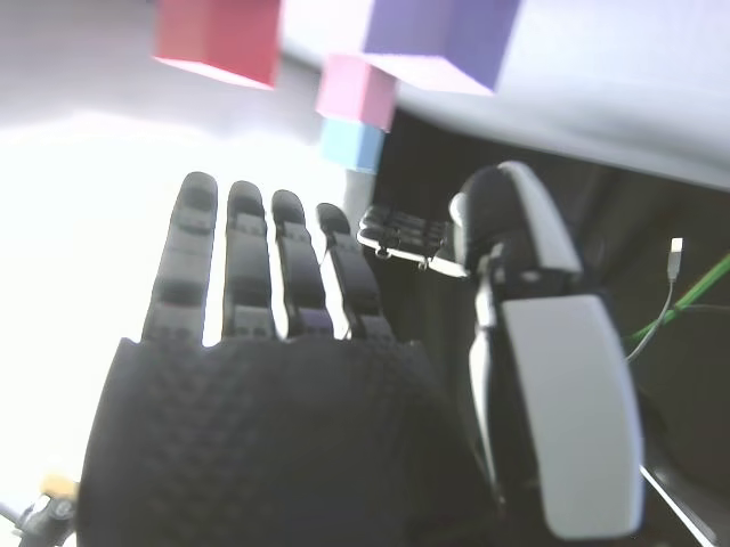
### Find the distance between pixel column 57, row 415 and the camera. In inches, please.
~17.3 inches

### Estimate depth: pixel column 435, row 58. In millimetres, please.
~153 millimetres

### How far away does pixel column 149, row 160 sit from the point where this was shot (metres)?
~0.422 metres

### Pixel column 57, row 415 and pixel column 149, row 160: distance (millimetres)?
~343 millimetres

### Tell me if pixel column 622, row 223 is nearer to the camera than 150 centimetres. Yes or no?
yes

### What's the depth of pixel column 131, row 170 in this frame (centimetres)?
~41.2 centimetres

